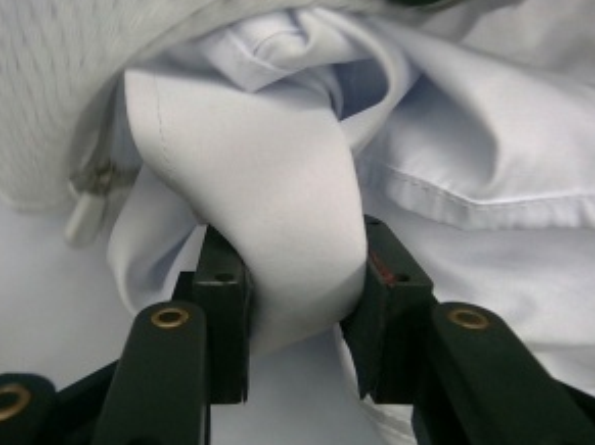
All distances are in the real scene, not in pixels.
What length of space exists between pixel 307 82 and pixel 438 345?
0.167 ft

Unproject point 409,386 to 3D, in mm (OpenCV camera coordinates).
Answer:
(19, 28, 76)

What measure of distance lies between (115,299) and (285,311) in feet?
0.426

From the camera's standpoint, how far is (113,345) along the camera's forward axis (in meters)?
0.181

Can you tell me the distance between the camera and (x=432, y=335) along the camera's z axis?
6.9cm

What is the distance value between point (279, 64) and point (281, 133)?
0.47 inches

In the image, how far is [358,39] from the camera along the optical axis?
7.8cm

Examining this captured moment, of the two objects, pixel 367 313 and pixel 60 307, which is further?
pixel 60 307

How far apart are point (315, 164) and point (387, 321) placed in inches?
1.16

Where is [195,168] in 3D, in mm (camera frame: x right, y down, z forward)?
(-18, -10, 78)

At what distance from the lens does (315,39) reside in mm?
76

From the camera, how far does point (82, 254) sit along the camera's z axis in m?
0.192

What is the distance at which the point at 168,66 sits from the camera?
3.20 inches

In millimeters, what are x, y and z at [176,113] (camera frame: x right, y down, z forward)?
(-22, -20, 77)

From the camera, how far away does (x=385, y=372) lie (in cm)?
7.5

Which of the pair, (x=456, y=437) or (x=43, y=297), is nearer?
(x=456, y=437)

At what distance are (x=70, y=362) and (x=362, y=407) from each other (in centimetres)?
12.1

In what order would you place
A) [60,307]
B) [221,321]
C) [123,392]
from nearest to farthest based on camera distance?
1. [123,392]
2. [221,321]
3. [60,307]

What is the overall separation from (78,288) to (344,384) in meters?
0.123

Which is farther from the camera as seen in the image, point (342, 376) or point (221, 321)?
point (342, 376)

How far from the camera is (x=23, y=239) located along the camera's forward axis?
19.0 centimetres

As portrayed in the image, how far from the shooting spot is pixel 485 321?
0.070 metres

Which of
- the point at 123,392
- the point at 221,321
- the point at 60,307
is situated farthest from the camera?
the point at 60,307
